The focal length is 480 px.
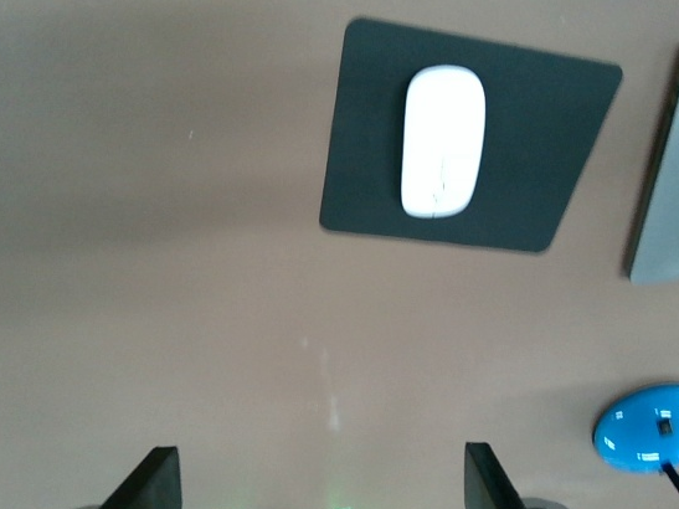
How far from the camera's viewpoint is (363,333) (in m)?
0.46

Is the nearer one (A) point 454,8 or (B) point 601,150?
(A) point 454,8

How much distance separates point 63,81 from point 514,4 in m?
0.31

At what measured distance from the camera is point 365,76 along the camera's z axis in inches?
13.44

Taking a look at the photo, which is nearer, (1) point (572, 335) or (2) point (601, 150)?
(2) point (601, 150)

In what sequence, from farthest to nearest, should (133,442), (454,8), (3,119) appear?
(133,442)
(3,119)
(454,8)

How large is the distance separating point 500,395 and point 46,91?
50.0 centimetres

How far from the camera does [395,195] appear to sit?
0.39 metres

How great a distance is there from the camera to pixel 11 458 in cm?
52.7

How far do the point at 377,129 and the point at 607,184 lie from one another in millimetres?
202

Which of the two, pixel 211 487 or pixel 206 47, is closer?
pixel 206 47

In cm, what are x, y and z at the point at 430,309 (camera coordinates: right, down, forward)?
(8.6, 5.3, 45.3)

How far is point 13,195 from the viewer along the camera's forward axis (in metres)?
0.37

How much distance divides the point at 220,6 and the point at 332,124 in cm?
10.5

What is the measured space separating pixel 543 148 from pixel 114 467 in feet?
1.83

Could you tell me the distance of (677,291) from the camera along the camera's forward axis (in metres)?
0.46

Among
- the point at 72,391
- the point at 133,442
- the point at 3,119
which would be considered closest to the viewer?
the point at 3,119

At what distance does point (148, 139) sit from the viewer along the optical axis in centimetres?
35.6

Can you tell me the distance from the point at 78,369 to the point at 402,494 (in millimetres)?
417

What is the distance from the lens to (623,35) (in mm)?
336

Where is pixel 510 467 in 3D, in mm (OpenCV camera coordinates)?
(219, 272, 595)

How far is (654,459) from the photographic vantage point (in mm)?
557

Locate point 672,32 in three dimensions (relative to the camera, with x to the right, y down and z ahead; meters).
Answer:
(0.236, -0.157, 0.337)
